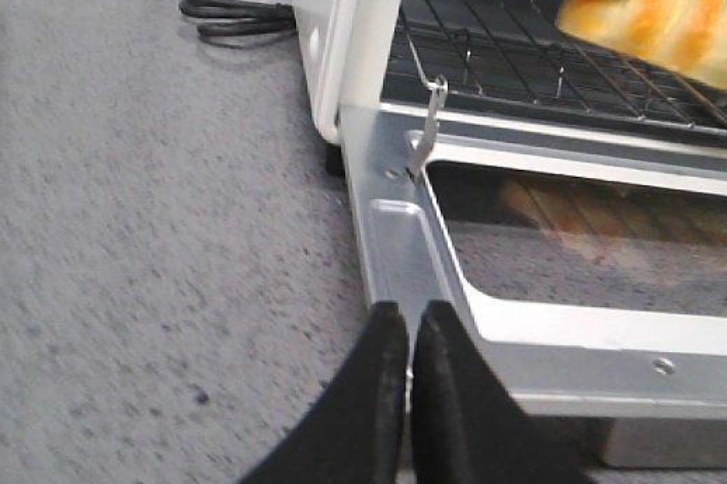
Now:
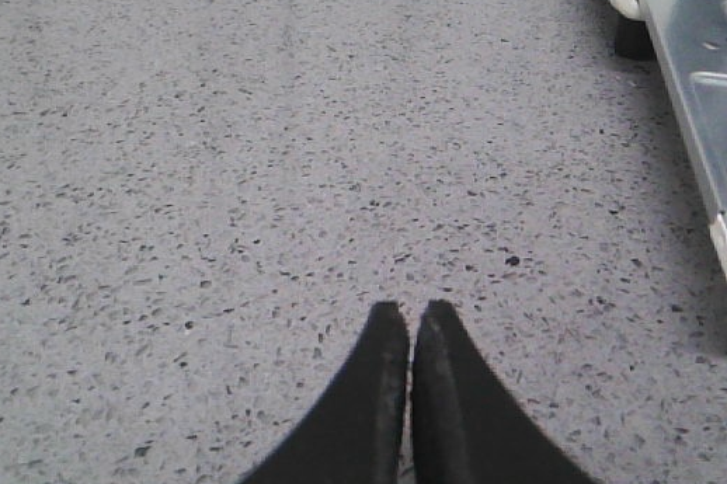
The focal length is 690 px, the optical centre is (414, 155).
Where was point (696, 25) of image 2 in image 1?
[381, 155]
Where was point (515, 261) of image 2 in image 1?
[204, 398]
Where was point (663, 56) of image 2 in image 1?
[350, 185]
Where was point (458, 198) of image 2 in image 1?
[151, 334]
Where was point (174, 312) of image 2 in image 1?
out of view
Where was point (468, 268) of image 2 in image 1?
[152, 412]
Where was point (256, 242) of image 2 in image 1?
out of view
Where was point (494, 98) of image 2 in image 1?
[203, 221]
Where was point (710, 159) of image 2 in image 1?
[377, 286]
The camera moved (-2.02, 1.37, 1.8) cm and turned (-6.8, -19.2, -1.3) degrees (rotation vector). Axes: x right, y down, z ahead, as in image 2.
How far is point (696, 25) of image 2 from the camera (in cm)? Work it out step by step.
Match in image 1: (381, 155)
Lens distortion: small
With the camera's turn undone = (381, 155) rotated by (6.8, 19.2, 1.3) degrees = (620, 72)
Disparity in x = 620 − 696 = -76 px
Pixels from centre = 620 − 414 = 206 px
Depth = (focal length × move right − pixels from centre × move ahead) / disparity = (690 × (-2.02) − 206 × 1.8) / (-76) = (-1393.8 − 370.8) / (-76) = -1764.6 / (-76) = 23.2 cm
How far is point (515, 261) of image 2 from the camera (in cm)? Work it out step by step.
Match in image 1: (204, 398)
Lens distortion: small
With the camera's turn undone = (204, 398) rotated by (6.8, 19.2, 1.3) degrees = (440, 299)
Disparity in x = 440 − 515 = -75 px
Pixels from centre = 440 − 414 = 26 px
Depth = (focal length × move right − pixels from centre × move ahead) / disparity = (690 × (-2.02) − 26 × 1.8) / (-75) = (-1393.8 − 46.8) / (-75) = -1440.6 / (-75) = 19.2 cm
